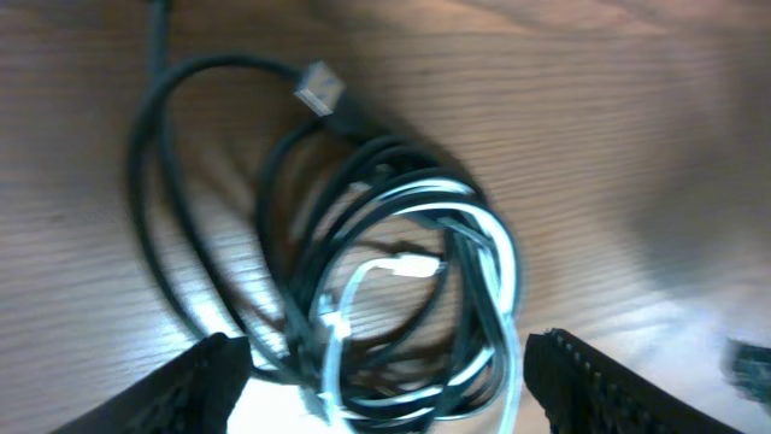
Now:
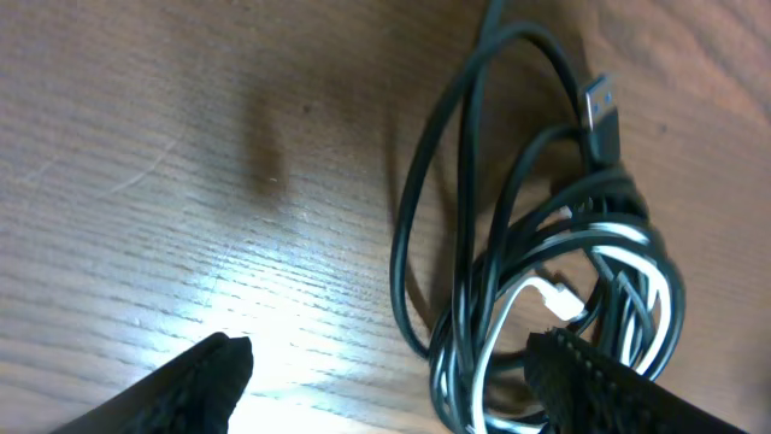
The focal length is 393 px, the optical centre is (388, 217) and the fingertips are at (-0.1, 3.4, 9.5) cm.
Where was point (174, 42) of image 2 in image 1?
out of view
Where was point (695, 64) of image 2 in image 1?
[420, 6]
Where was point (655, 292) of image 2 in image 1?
[483, 221]
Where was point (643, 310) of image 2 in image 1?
[483, 238]
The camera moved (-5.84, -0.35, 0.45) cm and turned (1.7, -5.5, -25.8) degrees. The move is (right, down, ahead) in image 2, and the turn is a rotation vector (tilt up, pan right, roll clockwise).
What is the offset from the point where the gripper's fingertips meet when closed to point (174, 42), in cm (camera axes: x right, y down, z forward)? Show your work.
Same point in image 1: out of view, so can't triangulate
Depth: about 11.7 cm
Right of the camera: about -6.5 cm
Down from the camera: about -5.3 cm
From the fingertips = (right, down, depth) - fingertips = (-6.5, -5.3, 11.7) - (-0.1, 3.4, 9.5) = (-6.4, -8.7, 2.2) cm
Would the fingertips close on that exact spot? no
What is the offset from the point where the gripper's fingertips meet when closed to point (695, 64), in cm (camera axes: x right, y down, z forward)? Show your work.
Same point in image 1: (420, 6)
Lens distortion: small
With the camera's turn undone = (420, 6) rotated by (-1.7, 5.5, 25.8) degrees = (544, 59)
Parallax in x = 544 - 695 = -151 px
Pixels from centre = 544 - 388 = 156 px
Depth = (focal length * move right - pixels from centre * move ahead) / parallax = (393 * (-5.84) - 156 * 0.45) / (-151) = (-2295.12 - 70.2) / (-151) = -2365.32 / (-151) = 15.7 cm
Right of the camera: about 12.5 cm
Down from the camera: about -6.2 cm
From the fingertips = (right, down, depth) - fingertips = (12.5, -6.2, 15.7) - (-0.1, 3.4, 9.5) = (12.6, -9.6, 6.2) cm
Would the fingertips close on that exact spot? no
